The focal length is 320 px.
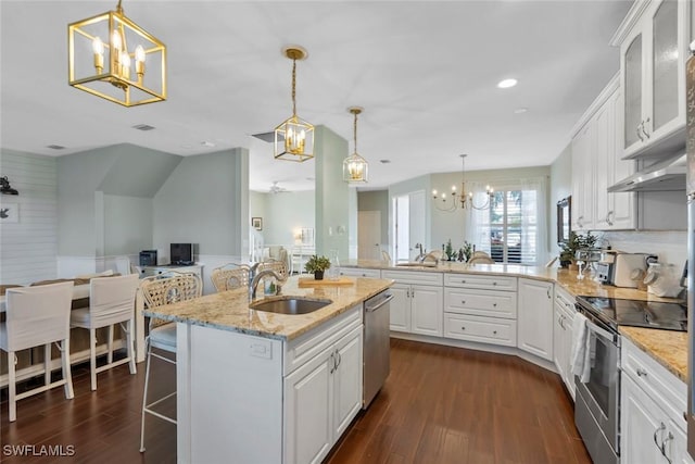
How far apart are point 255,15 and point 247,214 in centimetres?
379

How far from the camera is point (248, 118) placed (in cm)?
394

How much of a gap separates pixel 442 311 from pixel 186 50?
11.6ft

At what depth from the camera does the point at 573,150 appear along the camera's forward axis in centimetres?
371

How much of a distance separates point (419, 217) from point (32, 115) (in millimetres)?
7211

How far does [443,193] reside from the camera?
7.42 metres

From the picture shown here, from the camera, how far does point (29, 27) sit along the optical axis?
85.6 inches

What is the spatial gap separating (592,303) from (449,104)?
239 centimetres

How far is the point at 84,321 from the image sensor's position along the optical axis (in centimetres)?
290

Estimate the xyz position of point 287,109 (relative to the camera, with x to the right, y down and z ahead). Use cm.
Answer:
(-67, -137, 358)

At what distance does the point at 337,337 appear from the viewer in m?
1.96

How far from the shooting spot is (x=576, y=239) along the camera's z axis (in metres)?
3.60

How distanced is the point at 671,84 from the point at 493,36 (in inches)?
43.3

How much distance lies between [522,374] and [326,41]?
11.1 feet

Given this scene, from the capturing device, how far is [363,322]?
2.34 meters

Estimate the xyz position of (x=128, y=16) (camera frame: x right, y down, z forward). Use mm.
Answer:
(-1408, -1384, 2072)

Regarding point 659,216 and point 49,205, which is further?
point 49,205

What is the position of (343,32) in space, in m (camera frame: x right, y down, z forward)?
(-0.03, -1.38, 2.22)

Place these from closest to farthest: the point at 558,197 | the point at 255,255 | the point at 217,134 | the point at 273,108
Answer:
the point at 273,108, the point at 217,134, the point at 558,197, the point at 255,255

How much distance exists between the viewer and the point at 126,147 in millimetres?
5191

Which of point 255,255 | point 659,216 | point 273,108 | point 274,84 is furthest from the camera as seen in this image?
point 255,255

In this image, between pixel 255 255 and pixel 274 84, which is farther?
pixel 255 255

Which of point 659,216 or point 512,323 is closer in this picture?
point 659,216
